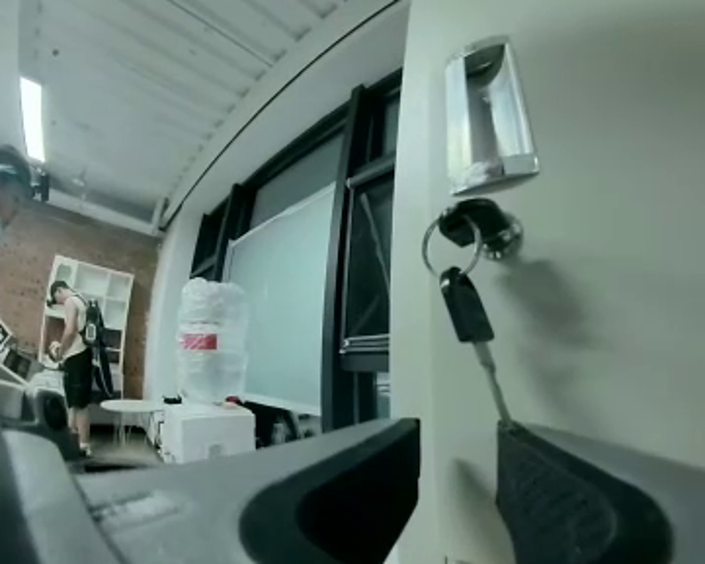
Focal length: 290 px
[request] Where in the image do you see a recessed metal handle, and how far from the camera (in centimetres)? If it isn't there, say 'n/a'.
[reply] x=487, y=116, 13cm
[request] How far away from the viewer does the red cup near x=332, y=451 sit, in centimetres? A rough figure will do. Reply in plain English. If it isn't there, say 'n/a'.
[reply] n/a
[request] Is there a key in view? (yes/no)
[reply] Yes
[request] Quick check: how far is the spot at x=235, y=264 from the spot at x=254, y=242, in centimetres? A rough figure will do. Reply in plain English.
[reply] In the real scene, the spot at x=235, y=264 and the spot at x=254, y=242 are separated by 37cm, point to point.
[request] The spot at x=526, y=137 from the spot at x=282, y=133, distance, in centimetres? A rough figure will do. Reply in plain English.
[reply] The spot at x=526, y=137 and the spot at x=282, y=133 sit about 241cm from each other.
